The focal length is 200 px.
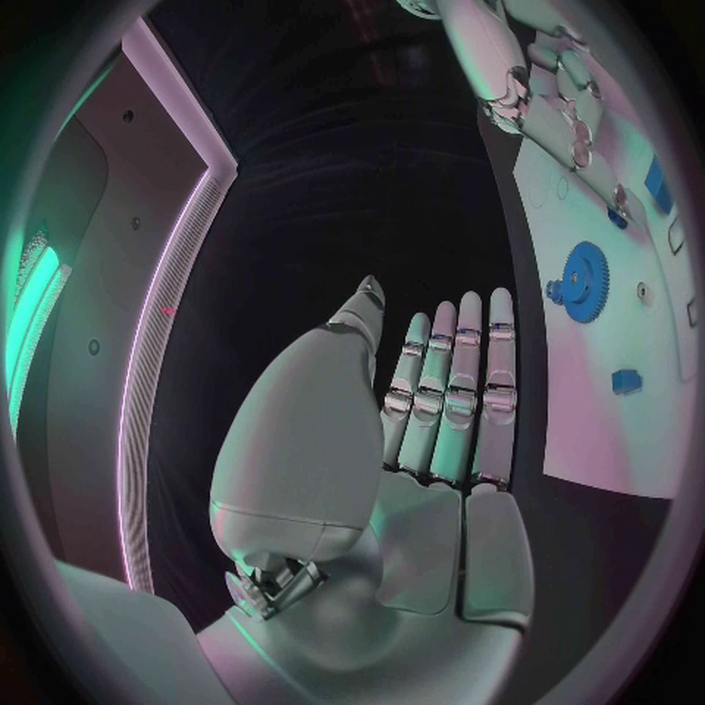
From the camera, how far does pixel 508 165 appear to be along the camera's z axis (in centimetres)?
25.3

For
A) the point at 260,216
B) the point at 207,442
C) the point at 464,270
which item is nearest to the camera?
the point at 464,270

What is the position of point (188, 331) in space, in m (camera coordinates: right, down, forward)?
(-0.935, -0.096, 0.875)

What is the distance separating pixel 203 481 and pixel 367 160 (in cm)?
140.0

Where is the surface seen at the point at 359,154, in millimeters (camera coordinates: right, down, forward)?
(10, -758, 778)

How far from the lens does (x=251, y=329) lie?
735mm

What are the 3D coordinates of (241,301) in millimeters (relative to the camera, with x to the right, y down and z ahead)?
(-509, -180, 786)

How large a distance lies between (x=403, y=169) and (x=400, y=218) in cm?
23.3

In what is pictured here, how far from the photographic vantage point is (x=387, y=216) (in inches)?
26.30

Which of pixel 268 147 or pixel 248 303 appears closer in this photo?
pixel 248 303

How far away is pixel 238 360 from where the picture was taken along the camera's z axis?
0.72 metres

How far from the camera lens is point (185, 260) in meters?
0.94

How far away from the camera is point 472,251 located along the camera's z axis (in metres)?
0.56

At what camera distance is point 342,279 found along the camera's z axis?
2.173 ft

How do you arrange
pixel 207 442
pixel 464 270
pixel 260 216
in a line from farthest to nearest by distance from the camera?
pixel 260 216 > pixel 207 442 > pixel 464 270

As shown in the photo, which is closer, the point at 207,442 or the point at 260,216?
the point at 207,442

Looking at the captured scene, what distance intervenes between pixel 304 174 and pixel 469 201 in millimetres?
798

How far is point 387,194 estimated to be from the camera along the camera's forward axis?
27.07 inches

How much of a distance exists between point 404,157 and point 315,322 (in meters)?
0.70

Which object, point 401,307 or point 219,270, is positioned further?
point 219,270

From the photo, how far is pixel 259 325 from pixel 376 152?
0.82 m

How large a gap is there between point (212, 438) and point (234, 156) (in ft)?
5.23

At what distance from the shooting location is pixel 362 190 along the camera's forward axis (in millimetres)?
727
